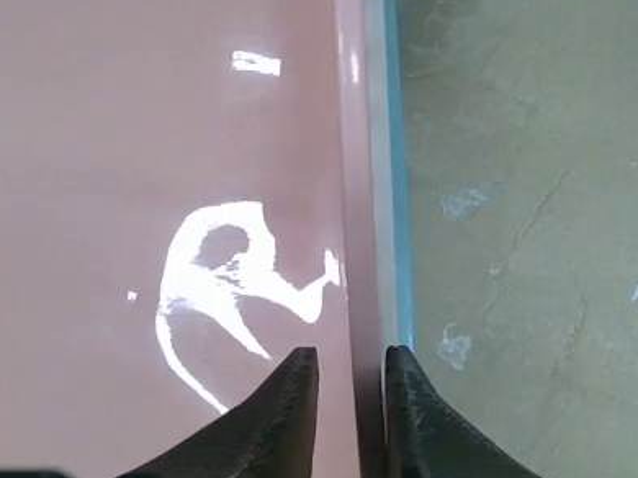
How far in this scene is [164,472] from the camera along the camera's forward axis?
0.079 metres

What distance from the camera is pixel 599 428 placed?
285 millimetres

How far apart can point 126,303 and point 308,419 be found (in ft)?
0.631

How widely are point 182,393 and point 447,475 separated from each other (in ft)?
0.801

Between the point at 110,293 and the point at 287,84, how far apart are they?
122mm

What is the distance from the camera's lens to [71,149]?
27.5cm

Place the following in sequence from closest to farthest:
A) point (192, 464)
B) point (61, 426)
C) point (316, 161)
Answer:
point (192, 464) → point (316, 161) → point (61, 426)

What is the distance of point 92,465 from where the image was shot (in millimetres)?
316

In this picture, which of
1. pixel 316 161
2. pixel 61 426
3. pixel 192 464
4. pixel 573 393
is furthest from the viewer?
pixel 61 426

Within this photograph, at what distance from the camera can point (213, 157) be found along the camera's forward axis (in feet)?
0.875

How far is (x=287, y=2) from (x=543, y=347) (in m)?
0.183

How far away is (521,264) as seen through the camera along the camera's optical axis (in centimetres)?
27.1

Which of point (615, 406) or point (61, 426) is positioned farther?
point (61, 426)

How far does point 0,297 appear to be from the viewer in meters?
0.301

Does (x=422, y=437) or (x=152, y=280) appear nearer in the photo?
(x=422, y=437)

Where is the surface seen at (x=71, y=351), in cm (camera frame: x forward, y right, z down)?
(30.2, -11.3, 5.1)

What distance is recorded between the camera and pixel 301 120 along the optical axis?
258mm

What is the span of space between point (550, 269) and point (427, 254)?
5.4 cm

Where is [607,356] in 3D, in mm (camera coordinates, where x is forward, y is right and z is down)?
(275, 131, 53)

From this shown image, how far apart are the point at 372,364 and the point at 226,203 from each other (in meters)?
0.146

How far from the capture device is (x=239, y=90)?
25.9 cm

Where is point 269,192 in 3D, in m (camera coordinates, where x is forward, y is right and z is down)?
(0.267, -0.020, -0.019)

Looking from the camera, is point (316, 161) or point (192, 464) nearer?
point (192, 464)
